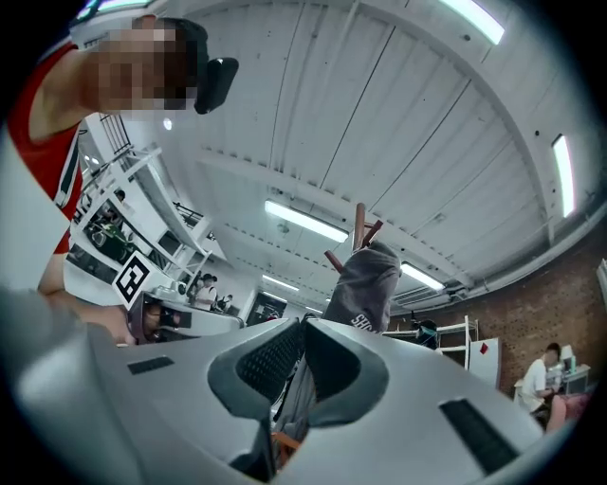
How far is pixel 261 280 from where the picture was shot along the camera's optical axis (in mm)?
4836

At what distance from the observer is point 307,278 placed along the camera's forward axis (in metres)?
4.04

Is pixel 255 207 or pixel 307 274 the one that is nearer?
pixel 255 207

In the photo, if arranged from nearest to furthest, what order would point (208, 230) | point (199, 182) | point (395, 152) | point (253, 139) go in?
1. point (395, 152)
2. point (253, 139)
3. point (199, 182)
4. point (208, 230)

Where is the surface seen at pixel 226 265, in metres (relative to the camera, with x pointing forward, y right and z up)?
(4.925, -2.893, -0.869)

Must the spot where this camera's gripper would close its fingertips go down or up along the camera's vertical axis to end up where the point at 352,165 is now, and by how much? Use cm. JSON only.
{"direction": "up", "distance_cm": 86.8}

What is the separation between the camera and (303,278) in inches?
162.72

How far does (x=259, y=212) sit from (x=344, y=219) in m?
1.49

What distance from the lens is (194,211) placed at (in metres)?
5.41

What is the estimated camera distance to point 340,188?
164.4 cm

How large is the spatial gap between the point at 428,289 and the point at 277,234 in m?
3.55

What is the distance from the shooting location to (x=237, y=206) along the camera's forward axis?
2558 millimetres

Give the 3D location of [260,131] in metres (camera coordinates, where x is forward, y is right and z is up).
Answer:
(1.326, -0.486, 1.241)

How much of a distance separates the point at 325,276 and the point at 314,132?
3.12 metres

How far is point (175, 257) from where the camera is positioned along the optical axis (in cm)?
212.5

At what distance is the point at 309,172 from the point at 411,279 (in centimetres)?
294.0

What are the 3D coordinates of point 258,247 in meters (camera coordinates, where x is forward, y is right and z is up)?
(3.476, -1.134, -0.132)

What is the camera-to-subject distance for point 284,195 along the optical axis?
6.579 feet

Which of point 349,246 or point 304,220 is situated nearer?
point 304,220

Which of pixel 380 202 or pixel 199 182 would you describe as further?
pixel 199 182

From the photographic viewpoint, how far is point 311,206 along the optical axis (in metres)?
2.00

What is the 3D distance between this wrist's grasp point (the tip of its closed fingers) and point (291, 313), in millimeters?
5114

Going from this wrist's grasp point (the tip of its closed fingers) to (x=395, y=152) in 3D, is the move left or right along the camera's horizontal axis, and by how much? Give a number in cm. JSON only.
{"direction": "right", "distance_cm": 88.4}

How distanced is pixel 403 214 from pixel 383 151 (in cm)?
85.4

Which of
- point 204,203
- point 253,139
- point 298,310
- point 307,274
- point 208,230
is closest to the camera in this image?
point 253,139

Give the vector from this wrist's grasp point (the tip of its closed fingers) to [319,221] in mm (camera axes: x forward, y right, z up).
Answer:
(1605, 190, 310)

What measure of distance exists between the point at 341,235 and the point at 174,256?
287.1 cm
